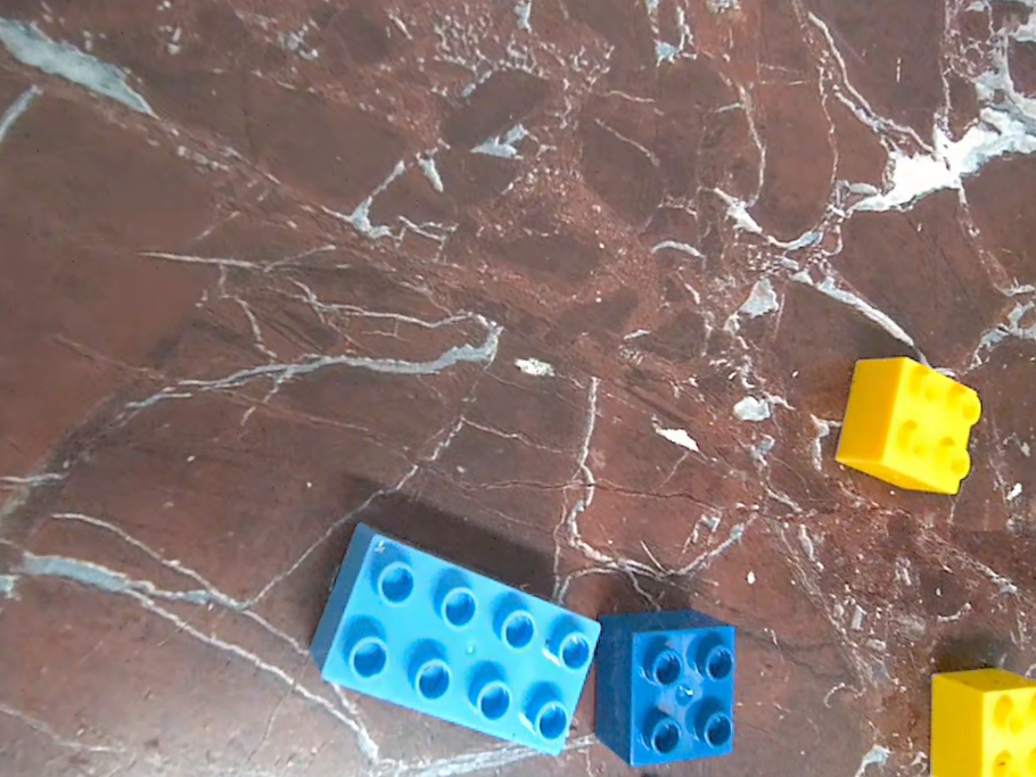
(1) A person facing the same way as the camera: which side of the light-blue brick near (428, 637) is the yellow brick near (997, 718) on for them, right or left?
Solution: Right
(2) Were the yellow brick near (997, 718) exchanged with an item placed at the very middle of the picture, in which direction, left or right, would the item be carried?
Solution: Right
